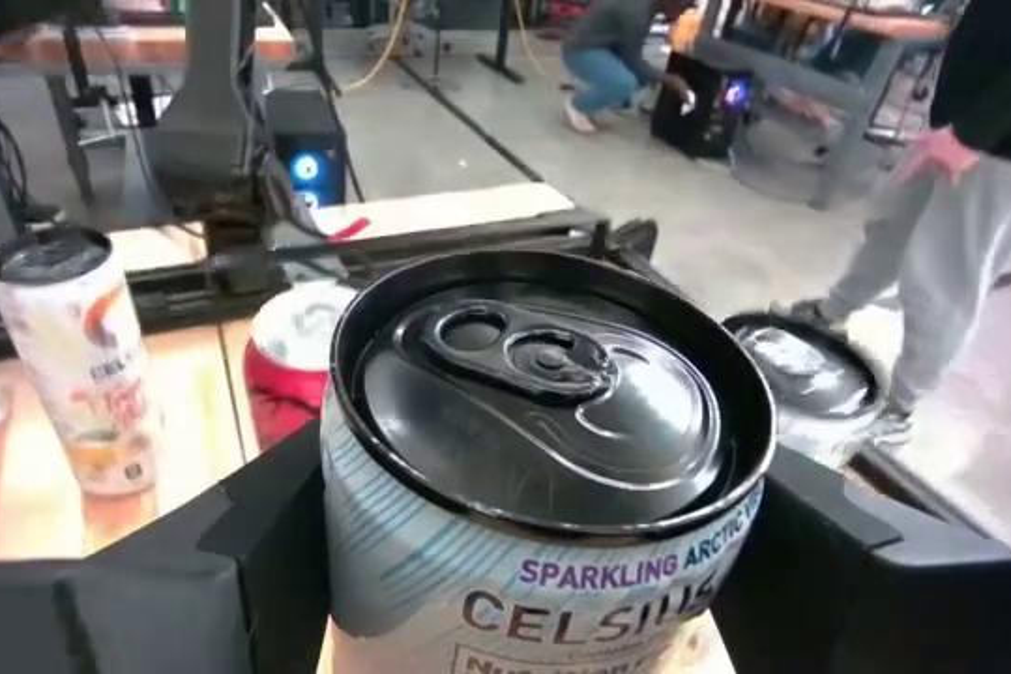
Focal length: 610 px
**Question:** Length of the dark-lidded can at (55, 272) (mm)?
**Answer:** 159 mm.

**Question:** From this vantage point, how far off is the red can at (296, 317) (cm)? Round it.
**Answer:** 25 cm.

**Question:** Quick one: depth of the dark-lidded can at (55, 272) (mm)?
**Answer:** 287 mm.

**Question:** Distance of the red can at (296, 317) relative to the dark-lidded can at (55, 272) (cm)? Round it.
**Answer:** 13 cm.

